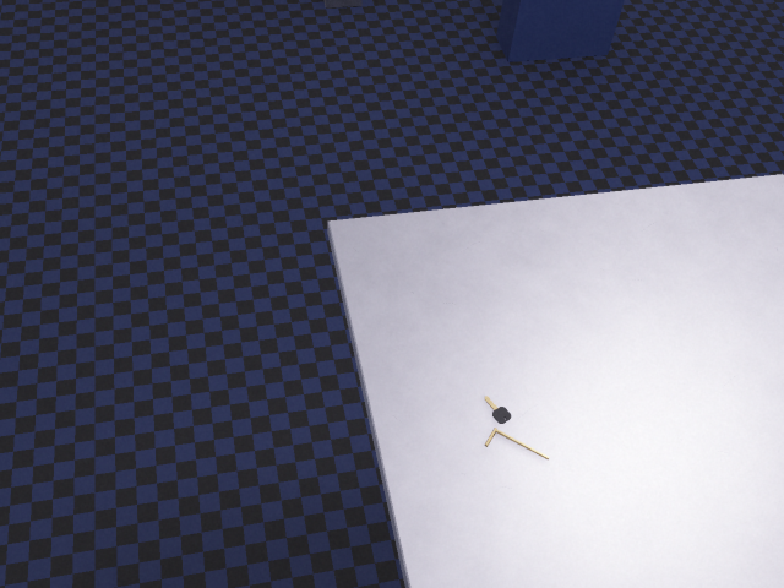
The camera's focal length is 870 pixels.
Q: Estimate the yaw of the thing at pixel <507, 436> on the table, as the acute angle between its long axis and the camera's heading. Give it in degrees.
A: 64
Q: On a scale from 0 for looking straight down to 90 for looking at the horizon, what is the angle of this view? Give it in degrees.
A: 39
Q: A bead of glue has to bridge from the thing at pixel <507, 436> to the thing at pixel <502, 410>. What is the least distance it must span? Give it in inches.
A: 0.4
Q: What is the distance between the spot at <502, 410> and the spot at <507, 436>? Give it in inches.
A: 1.6
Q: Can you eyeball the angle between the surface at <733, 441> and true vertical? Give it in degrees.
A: 90
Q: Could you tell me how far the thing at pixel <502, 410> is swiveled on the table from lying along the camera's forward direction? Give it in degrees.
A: 40
